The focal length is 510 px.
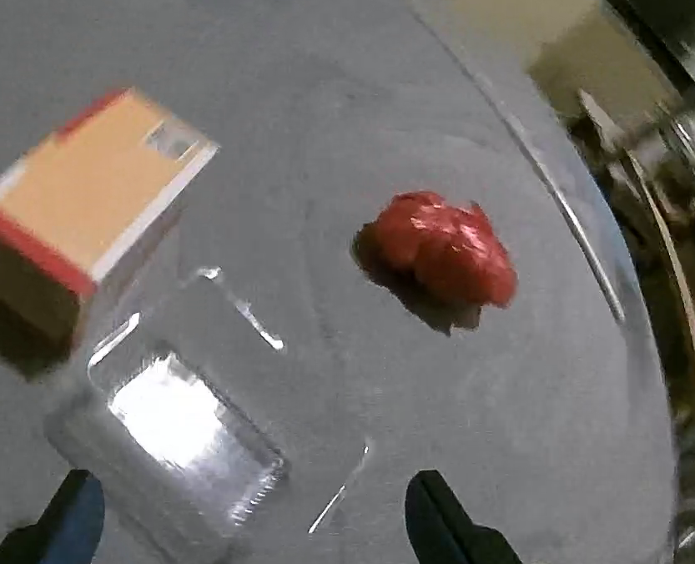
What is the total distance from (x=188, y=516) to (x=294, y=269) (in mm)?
114

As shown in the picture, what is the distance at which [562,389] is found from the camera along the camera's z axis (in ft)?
1.015

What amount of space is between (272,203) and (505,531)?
0.195 meters

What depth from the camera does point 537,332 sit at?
31.8 cm

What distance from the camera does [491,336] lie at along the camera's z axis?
0.285m

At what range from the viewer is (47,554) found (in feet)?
0.222

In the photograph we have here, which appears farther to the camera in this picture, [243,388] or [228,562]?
[243,388]

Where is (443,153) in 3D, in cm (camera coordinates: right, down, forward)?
(6.9, -9.1, 35.3)

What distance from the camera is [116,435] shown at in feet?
0.482

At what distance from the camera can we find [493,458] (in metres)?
0.243

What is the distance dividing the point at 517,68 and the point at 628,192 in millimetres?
634

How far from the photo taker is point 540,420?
0.280 metres

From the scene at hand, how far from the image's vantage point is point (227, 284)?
0.199 meters

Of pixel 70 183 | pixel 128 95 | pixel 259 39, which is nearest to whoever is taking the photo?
pixel 70 183

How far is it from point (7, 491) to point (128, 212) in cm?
9.2

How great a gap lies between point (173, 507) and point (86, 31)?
23.8 centimetres

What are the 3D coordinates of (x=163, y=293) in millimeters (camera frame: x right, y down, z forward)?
(-67, 3, 182)

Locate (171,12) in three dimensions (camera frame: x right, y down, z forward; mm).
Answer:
(-98, -167, 270)

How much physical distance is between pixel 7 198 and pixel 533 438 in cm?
27.4

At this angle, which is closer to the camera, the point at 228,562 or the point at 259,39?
the point at 228,562

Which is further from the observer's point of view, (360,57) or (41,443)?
(360,57)

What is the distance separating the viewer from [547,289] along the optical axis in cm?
35.3

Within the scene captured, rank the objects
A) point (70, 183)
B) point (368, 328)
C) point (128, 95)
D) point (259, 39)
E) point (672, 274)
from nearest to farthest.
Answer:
1. point (70, 183)
2. point (128, 95)
3. point (368, 328)
4. point (259, 39)
5. point (672, 274)
